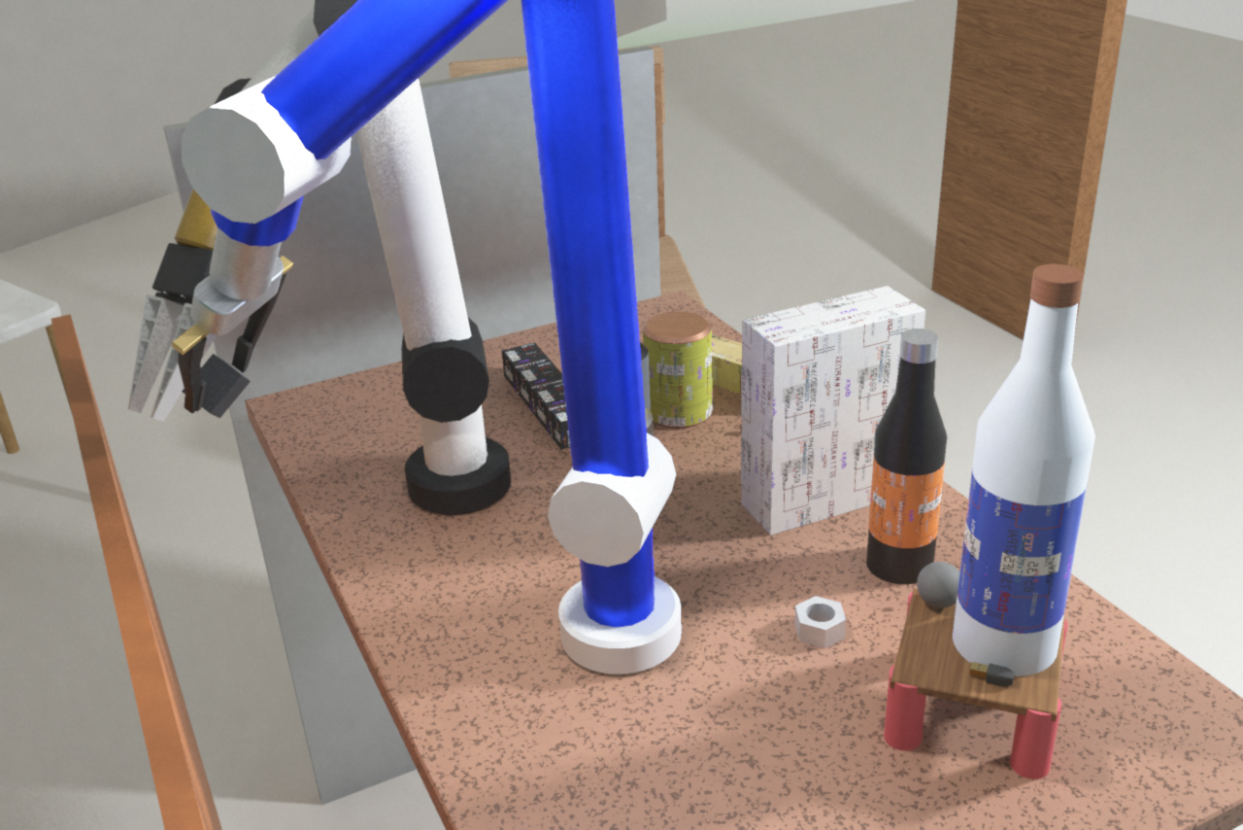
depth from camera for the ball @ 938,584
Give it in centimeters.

It's roughly 94.4 centimetres from the lens.

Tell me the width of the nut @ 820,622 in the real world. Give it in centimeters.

Just about 4.1 centimetres.

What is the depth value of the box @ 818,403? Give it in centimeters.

Roughly 111.4 centimetres from the viewpoint.

